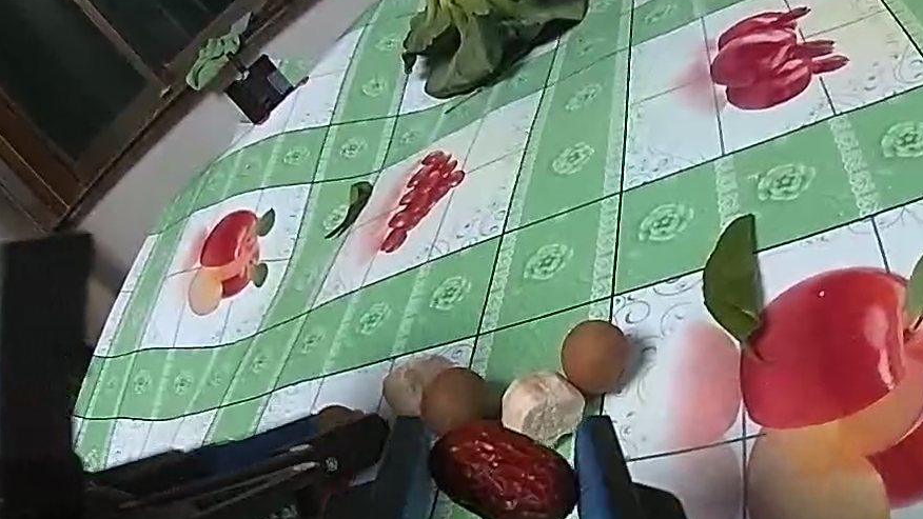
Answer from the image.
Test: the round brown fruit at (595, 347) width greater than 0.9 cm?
yes
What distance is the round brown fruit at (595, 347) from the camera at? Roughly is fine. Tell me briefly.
19 cm.
